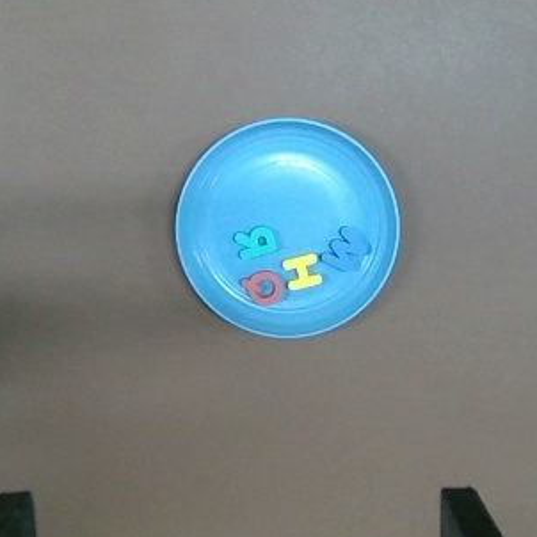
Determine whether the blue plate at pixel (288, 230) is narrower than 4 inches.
No
